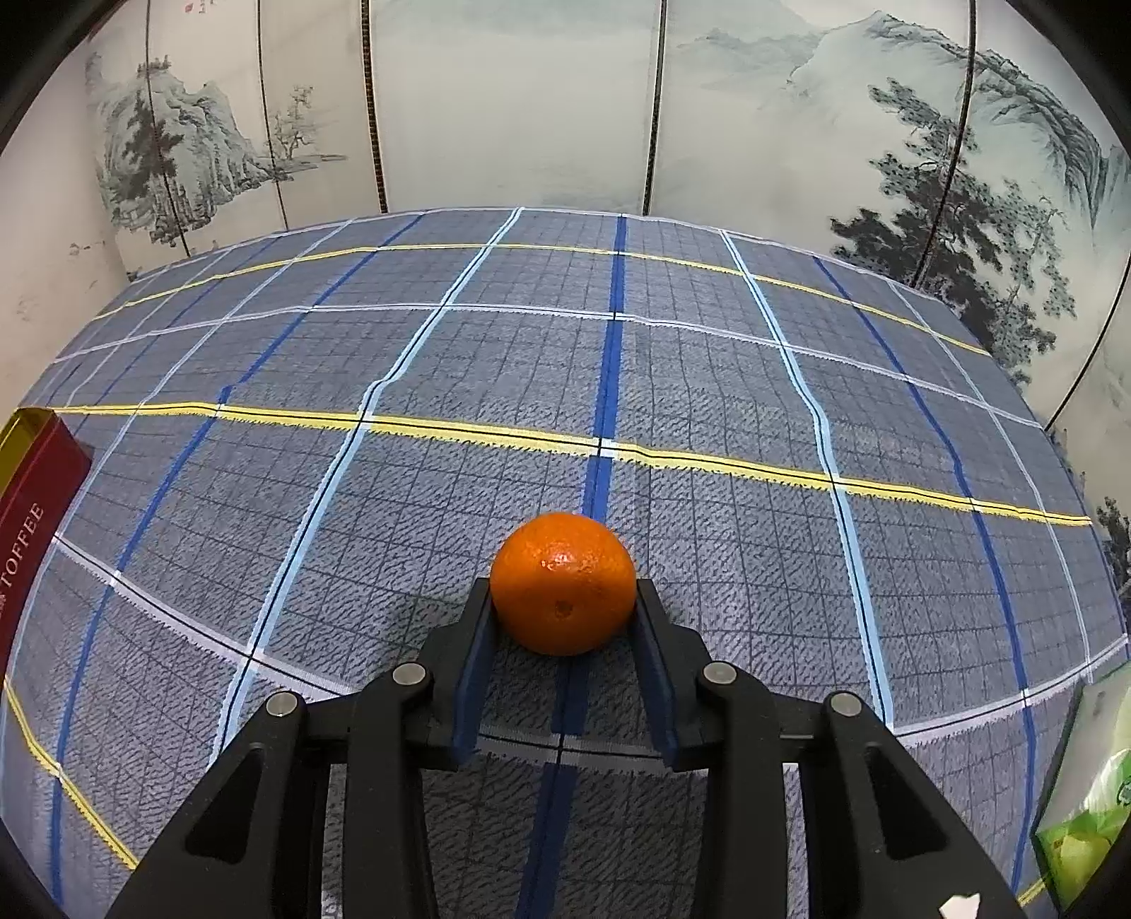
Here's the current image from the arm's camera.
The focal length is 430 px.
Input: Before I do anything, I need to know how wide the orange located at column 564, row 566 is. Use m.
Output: 0.037 m
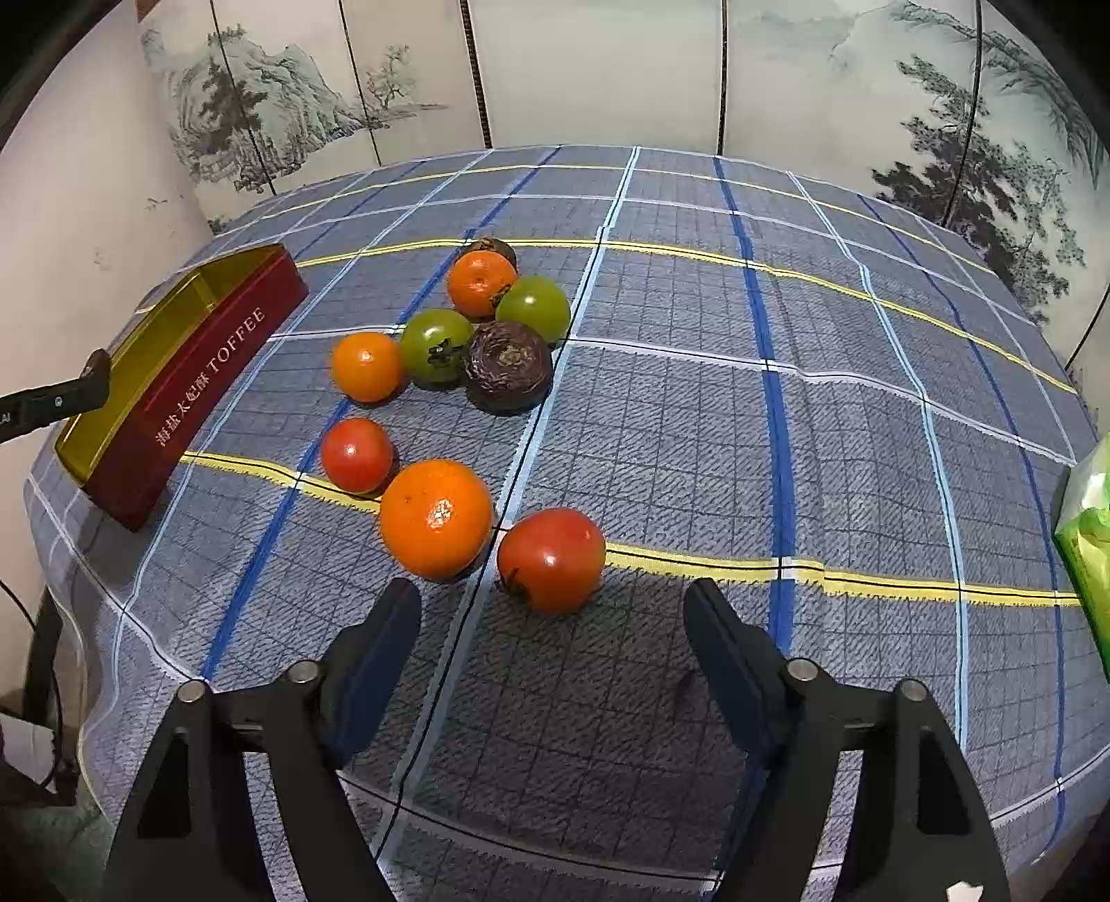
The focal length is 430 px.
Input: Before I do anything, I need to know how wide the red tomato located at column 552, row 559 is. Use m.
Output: 0.031 m
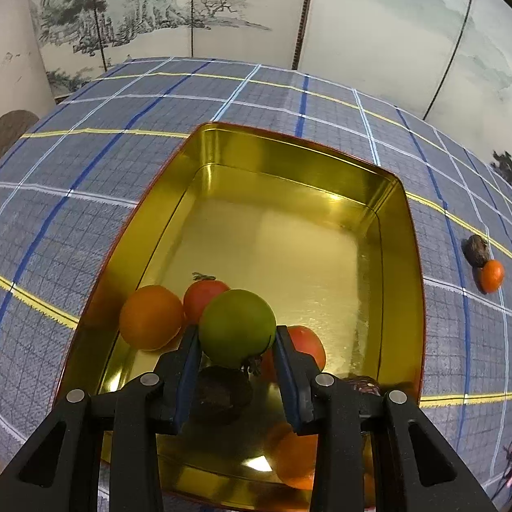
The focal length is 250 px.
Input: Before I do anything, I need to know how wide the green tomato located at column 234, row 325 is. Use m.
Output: 0.036 m
